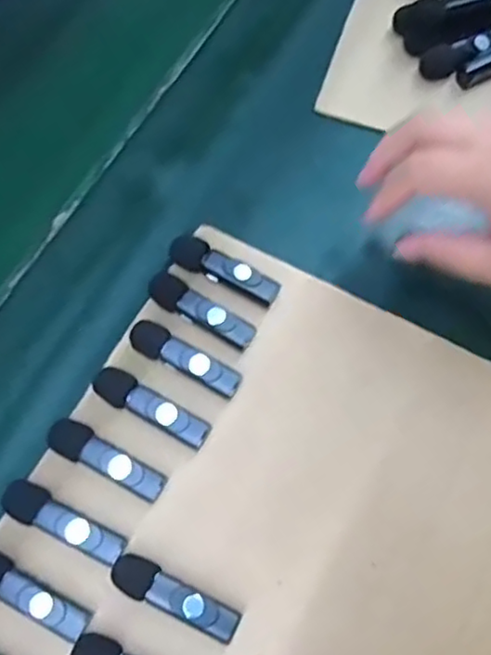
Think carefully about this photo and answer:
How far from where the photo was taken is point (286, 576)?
0.314 metres

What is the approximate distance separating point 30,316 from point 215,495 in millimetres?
154

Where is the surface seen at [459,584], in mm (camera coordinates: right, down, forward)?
(107, 128, 316)

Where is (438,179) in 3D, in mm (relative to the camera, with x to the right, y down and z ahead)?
(88, -67, 291)

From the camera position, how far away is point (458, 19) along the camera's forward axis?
424mm

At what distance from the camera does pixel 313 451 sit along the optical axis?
33.5 centimetres

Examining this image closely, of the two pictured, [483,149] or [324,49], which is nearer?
[483,149]

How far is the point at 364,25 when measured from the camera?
0.447 meters

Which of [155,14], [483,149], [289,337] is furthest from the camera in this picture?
[155,14]

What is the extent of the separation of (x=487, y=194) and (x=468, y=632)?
0.684ft

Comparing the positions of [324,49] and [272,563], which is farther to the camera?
[324,49]

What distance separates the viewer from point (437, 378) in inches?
14.00

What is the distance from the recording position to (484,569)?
319 mm

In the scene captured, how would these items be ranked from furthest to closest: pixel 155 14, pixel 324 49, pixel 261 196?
pixel 155 14, pixel 324 49, pixel 261 196

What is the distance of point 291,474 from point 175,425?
0.065 metres

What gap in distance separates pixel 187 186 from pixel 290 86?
100 mm

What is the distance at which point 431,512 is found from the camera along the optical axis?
329 millimetres

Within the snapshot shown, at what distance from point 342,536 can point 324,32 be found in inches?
13.15

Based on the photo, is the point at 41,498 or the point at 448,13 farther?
the point at 448,13

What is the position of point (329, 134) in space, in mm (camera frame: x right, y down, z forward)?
(54, -126, 418)

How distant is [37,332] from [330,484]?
7.40 inches

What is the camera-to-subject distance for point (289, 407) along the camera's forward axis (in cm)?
34.2

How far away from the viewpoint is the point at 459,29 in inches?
17.07
